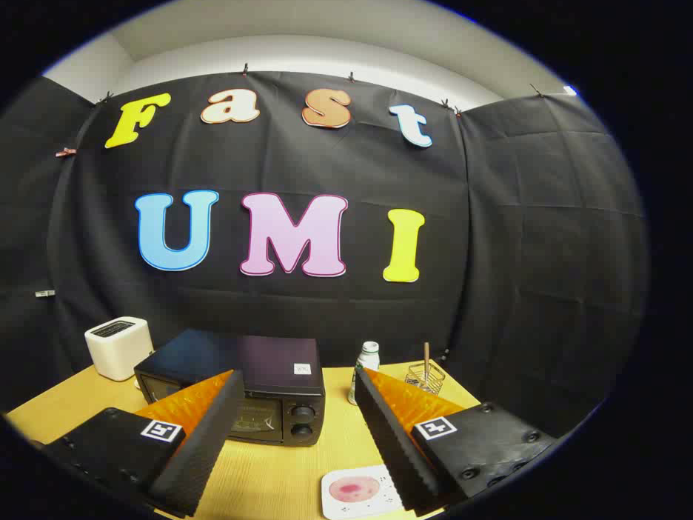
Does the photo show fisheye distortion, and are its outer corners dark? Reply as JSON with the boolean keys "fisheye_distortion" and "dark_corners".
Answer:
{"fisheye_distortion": true, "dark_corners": true}
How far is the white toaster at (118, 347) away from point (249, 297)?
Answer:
Roughly 18.7 inches
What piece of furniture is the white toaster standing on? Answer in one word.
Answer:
Table
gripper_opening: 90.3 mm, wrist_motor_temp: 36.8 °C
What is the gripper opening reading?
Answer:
The gripper opening reads 90.3 mm.
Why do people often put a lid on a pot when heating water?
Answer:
A lid keeps heat and steam in, so the water boils sooner.
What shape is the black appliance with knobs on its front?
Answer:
It is shaped like a rectangular box.
